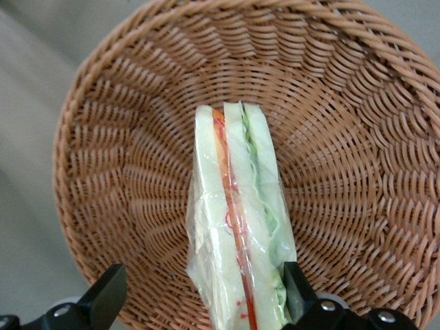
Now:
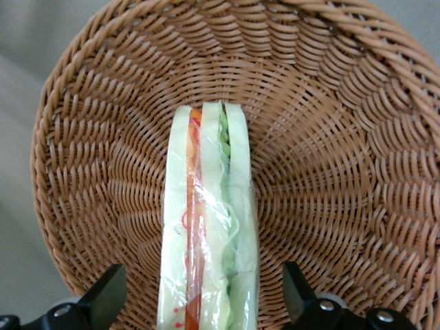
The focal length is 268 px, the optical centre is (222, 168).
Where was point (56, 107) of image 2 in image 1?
[88, 91]
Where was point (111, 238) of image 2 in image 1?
[121, 222]
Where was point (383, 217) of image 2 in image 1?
[384, 228]
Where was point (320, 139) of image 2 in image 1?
[337, 150]
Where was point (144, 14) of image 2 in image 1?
[191, 13]
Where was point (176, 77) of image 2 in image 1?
[206, 75]
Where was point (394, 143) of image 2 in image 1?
[405, 162]
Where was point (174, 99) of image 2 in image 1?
[202, 96]
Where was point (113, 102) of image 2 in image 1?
[140, 91]
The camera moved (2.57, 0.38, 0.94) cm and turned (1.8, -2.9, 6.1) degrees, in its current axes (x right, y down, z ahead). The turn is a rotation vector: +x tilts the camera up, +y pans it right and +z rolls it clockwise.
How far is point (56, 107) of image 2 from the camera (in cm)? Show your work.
Match in image 1: (88, 91)
Lens distortion: small
With the camera's turn undone = (88, 91) rotated by (-1.8, 2.9, -6.1) degrees = (99, 115)
Parallax in x = 99 - 56 = 43 px
Pixels from centre = 99 - 222 = -123 px
Depth = (focal length · move right - pixels from centre · move ahead) / parallax = (268 · 2.57 - (-123) · 0.94) / 43 = (688.76 - (-115.62)) / 43 = 804.38 / 43 = 18.7 cm
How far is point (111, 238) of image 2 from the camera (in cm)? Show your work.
Match in image 1: (121, 222)
Lens distortion: small
With the camera's turn undone = (121, 222) rotated by (-1.8, 2.9, -6.1) degrees = (142, 239)
Parallax in x = 142 - 111 = 31 px
Pixels from centre = 142 - 222 = -80 px
Depth = (focal length · move right - pixels from centre · move ahead) / parallax = (268 · 2.57 - (-80) · 0.94) / 31 = (688.76 - (-75.2)) / 31 = 763.96 / 31 = 24.6 cm
